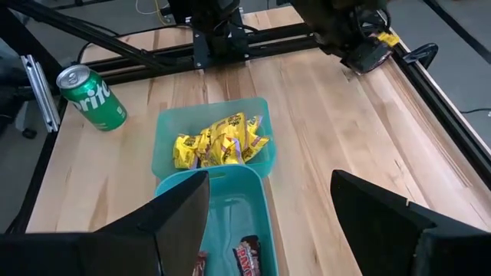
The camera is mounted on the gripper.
> Going sideways from the left border of the picture to the dark brown candy bar @ (x=248, y=250), would the path cross the green can @ (x=86, y=91)'s horizontal position?
a: no b: yes
b: yes
> Claim one: the dark brown candy bar @ (x=248, y=250) sits left of the green can @ (x=86, y=91). Claim two: the dark brown candy bar @ (x=248, y=250) sits right of the green can @ (x=86, y=91). Which claim is false, the second claim or the first claim?
a: the first claim b: the second claim
a: the first claim
